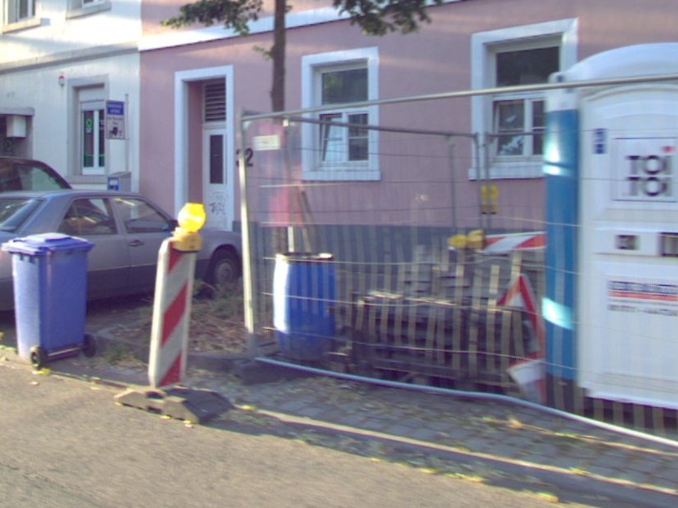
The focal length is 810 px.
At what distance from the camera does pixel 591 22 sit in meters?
11.4

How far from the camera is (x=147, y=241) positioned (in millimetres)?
9302

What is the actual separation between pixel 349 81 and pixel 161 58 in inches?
155

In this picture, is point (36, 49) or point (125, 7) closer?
point (125, 7)

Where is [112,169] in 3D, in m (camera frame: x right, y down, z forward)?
(-4.67, -1.66, 16.31)

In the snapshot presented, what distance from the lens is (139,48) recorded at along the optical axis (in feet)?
51.2

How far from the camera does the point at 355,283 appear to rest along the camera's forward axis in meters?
12.2

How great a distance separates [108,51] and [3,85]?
374 centimetres

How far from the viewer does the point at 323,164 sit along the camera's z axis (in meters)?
13.9

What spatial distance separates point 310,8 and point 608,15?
4650 millimetres

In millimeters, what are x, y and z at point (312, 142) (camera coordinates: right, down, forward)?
(-452, -1838, 13833)

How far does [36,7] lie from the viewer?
17367 millimetres

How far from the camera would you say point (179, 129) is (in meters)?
15.3

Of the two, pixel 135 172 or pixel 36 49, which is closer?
pixel 135 172

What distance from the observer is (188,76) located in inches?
592

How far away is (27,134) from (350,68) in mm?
8418

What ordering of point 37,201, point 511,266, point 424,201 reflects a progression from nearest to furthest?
point 511,266, point 37,201, point 424,201

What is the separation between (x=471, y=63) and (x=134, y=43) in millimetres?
7025

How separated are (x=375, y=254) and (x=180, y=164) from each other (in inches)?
174

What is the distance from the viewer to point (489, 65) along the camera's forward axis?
12.3m

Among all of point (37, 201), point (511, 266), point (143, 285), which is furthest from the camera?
point (143, 285)

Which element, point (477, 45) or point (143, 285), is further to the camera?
point (477, 45)

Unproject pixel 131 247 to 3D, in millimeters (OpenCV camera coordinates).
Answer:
(-2369, -58, 9109)
